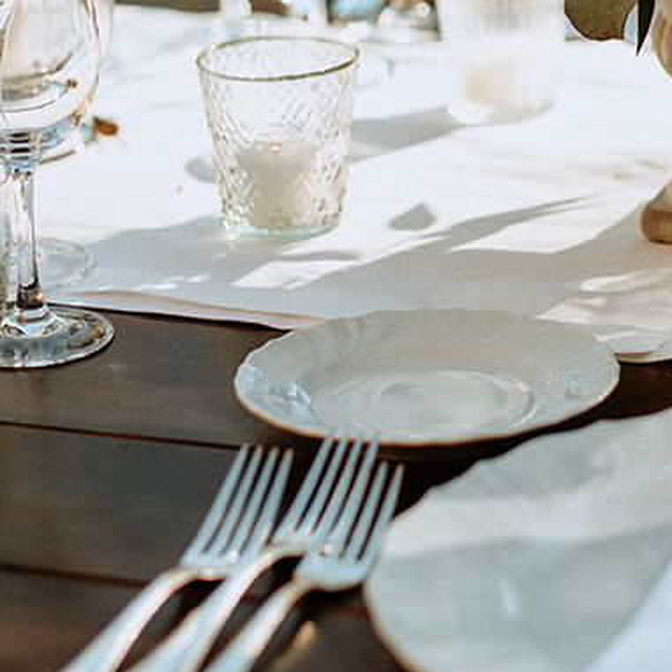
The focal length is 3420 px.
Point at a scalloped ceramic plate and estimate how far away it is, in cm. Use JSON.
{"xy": [427, 376], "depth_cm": 143.9}
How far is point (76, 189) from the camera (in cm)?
169.4
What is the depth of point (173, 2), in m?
1.996
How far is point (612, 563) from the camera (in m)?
1.276
